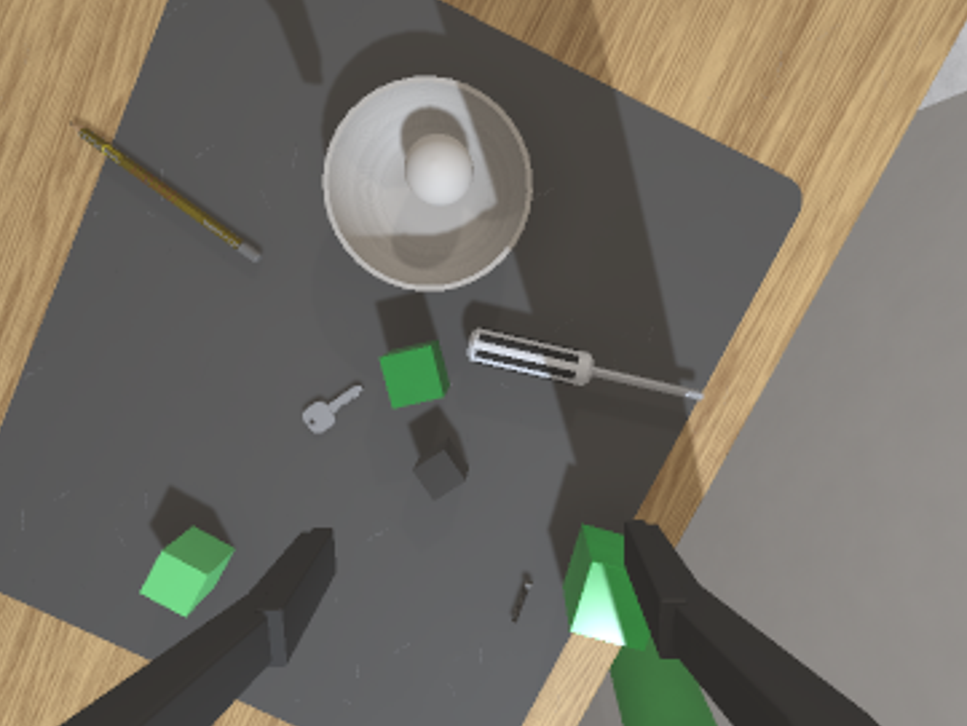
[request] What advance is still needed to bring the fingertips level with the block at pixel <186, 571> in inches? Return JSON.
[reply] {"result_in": 6.0}
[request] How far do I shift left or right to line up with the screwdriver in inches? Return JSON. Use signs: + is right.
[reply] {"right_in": 1.4}
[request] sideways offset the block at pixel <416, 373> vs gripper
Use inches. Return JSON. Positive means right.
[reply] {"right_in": -1.8}
